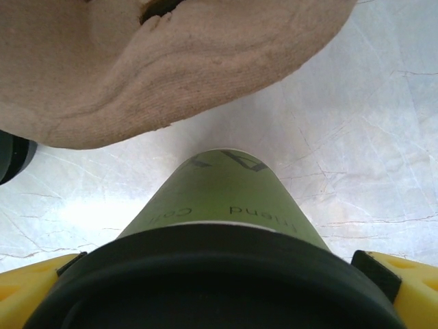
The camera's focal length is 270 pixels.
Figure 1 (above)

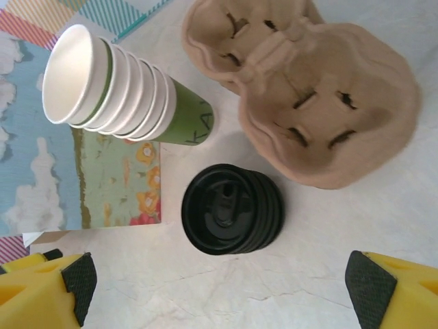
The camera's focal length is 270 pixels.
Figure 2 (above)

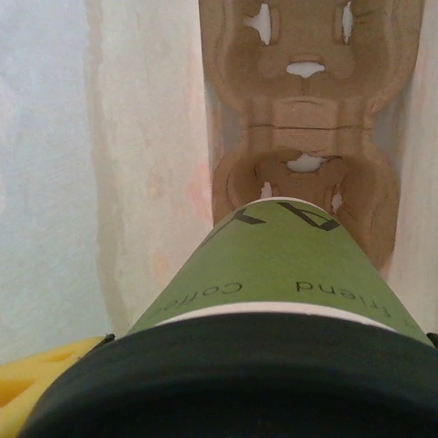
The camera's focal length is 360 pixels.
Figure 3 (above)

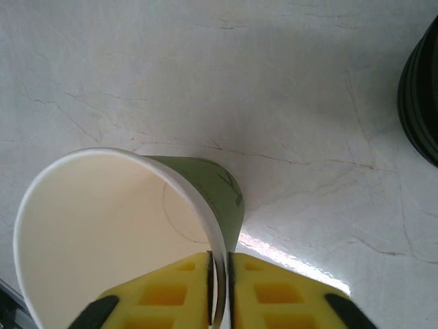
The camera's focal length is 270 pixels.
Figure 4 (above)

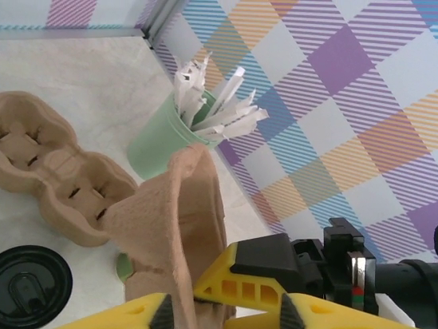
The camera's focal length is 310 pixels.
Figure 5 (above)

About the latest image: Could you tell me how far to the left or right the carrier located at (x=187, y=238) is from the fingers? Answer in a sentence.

The side-to-side move that centers the gripper on the carrier located at (x=187, y=238) is 2.4 centimeters left.

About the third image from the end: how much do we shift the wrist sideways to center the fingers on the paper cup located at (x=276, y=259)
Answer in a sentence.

The arm's lateral step to align the jaws with the paper cup located at (x=276, y=259) is 0.2 centimeters right.

